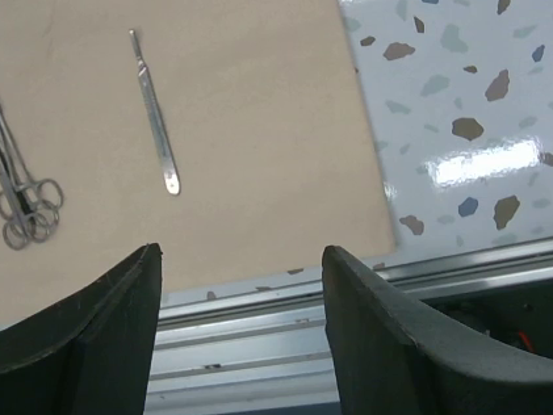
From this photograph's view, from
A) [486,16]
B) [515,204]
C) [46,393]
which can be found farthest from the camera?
[515,204]

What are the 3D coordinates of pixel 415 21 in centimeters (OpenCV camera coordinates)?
(9.6, -12.9, 36.0)

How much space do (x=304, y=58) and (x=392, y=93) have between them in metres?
0.069

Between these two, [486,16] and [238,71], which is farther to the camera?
[238,71]

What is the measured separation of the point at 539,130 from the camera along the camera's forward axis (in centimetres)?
36.3

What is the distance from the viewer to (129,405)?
4.23 inches

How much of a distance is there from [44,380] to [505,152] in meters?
0.368

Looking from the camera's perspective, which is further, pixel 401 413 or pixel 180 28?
pixel 180 28

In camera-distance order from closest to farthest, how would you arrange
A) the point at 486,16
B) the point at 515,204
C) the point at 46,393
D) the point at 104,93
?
1. the point at 46,393
2. the point at 486,16
3. the point at 515,204
4. the point at 104,93

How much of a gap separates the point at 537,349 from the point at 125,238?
33.8 centimetres

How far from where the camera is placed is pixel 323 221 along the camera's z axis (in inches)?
16.02

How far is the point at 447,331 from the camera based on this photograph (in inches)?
3.41

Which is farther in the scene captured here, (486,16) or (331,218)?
(331,218)

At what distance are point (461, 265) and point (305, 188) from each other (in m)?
0.131

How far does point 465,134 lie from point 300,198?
0.129 meters

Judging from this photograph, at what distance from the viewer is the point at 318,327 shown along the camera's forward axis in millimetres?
433

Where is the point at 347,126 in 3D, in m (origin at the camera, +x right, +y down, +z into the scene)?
(0.052, -0.060, 0.385)

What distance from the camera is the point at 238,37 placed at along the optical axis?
38.3cm

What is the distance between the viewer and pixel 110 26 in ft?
1.311

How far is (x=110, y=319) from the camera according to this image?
9.2 cm

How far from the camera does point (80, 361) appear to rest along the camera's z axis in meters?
0.076

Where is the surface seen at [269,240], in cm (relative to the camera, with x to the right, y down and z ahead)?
(-0.6, 2.7, 42.0)
